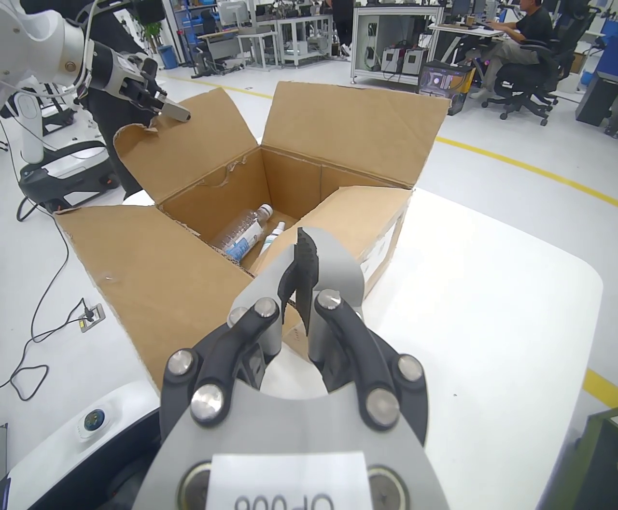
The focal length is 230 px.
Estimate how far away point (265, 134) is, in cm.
46.4
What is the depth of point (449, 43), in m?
2.278
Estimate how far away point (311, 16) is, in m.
4.085
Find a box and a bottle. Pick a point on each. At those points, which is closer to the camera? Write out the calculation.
Box: pixel (314, 148), depth ≈ 39.5 cm
Bottle: pixel (245, 231), depth ≈ 45.7 cm
Compare the depths: 39.5 < 45.7
Closer: box
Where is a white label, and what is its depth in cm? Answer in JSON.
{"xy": [312, 480], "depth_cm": 4.6}
